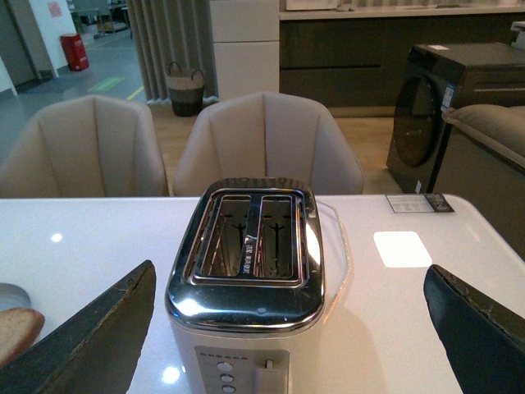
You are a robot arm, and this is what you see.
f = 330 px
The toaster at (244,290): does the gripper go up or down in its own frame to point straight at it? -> Shift down.
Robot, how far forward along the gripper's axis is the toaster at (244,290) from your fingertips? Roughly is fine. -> The toaster at (244,290): 14 cm.
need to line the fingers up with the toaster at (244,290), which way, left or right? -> For the toaster at (244,290), it's left.
